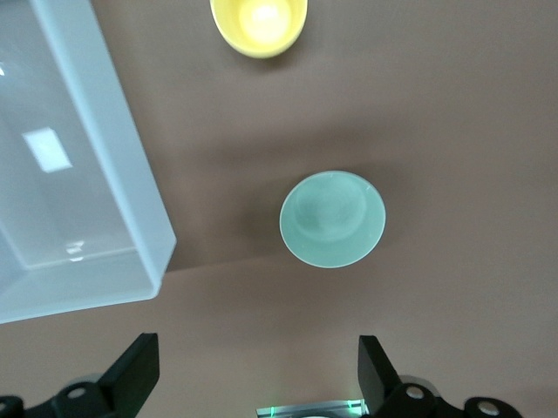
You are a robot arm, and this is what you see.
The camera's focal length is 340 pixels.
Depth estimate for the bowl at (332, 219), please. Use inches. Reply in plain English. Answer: It's roughly 17.2 in from the lens.
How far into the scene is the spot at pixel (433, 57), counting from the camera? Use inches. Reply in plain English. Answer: Somewhere near 14.0 in.
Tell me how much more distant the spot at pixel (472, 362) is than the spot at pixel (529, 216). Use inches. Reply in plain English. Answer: Roughly 4.5 in.
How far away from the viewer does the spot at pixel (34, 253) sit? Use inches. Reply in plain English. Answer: 18.0 in, roughly.
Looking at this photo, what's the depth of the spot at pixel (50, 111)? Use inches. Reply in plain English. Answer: That's 15.0 in.
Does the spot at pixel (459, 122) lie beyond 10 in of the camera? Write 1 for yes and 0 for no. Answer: 1
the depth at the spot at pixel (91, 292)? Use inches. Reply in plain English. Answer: It's about 15.5 in away.
